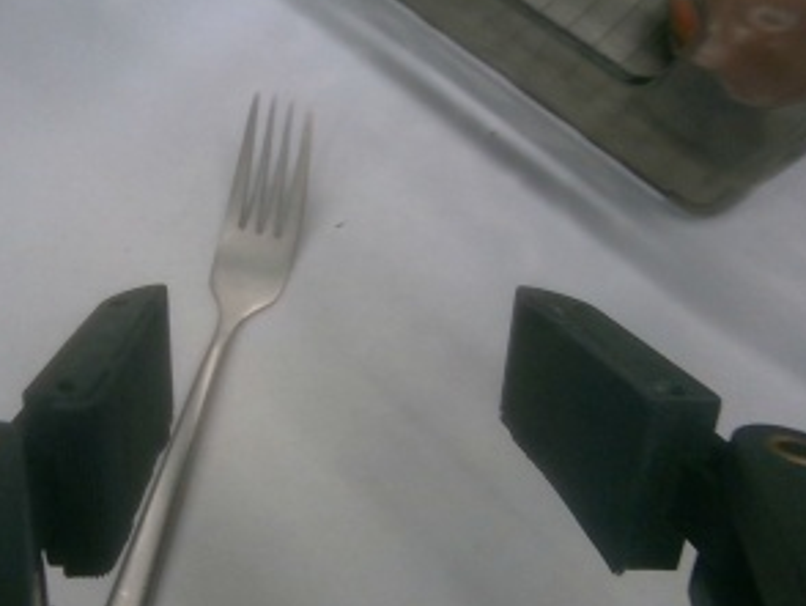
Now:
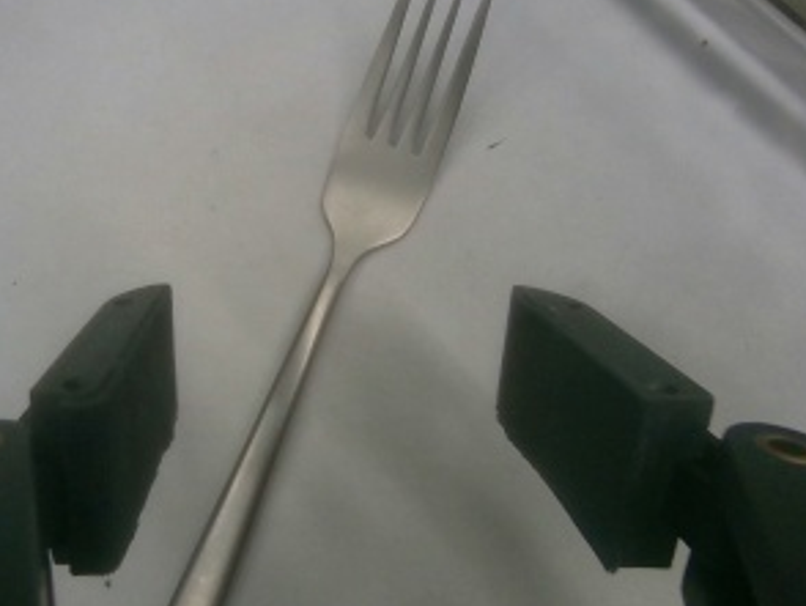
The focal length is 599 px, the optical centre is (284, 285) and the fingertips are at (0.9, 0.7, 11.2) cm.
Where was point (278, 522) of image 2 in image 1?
[188, 546]
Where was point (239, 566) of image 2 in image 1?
[156, 583]
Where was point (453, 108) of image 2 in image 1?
[300, 203]
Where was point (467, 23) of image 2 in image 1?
[296, 146]
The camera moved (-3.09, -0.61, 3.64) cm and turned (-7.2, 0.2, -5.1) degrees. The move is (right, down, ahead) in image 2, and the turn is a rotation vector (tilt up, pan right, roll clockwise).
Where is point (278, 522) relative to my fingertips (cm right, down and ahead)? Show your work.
Match in image 1: (188, 546)
Lens distortion: small
Corrected for the turn = (188, 546) rotated by (7.2, -0.2, 5.1) degrees = (172, 452)
Shift in x = 172 - 278 = -106 px
Pixels from centre = 172 - 284 = -112 px
Depth = (focal length * move right - pixels from centre * move ahead) / shift = (599 * (-3.09) - (-112) * 3.64) / (-106) = (-1850.91 - (-407.68)) / (-106) = -1443.23 / (-106) = 13.6 cm
Right of the camera = (x - centre x) * depth / focal length = (278 - 284) * 13.6 / 599 = -0.1 cm
Down from the camera = (y - centre y) * depth / focal length = (522 - 285) * 13.6 / 599 = 5.4 cm
Offset = (right, down, depth) - fingertips = (-0.1, 5.4, 13.6) - (0.9, 0.7, 11.2) = (-1.0, 4.7, 2.4) cm
Between the fingers? no
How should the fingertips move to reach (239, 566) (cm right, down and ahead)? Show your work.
Match in image 1: (156, 583)
Lens distortion: small
Corrected for the turn = (156, 583) rotated by (7.2, -0.2, 5.1) degrees = (139, 483)
Shift in x = 139 - 239 = -100 px
Pixels from centre = 139 - 284 = -145 px
Depth = (focal length * move right - pixels from centre * move ahead) / shift = (599 * (-3.09) - (-145) * 3.64) / (-100) = (-1850.91 - (-527.8)) / (-100) = -1323.11 / (-100) = 13.2 cm
Right of the camera = (x - centre x) * depth / focal length = (239 - 284) * 13.2 / 599 = -1.0 cm
Down from the camera = (y - centre y) * depth / focal length = (566 - 285) * 13.2 / 599 = 6.2 cm
Offset = (right, down, depth) - fingertips = (-1.0, 6.2, 13.2) - (0.9, 0.7, 11.2) = (-1.9, 5.5, 2.0) cm
Between the fingers? no
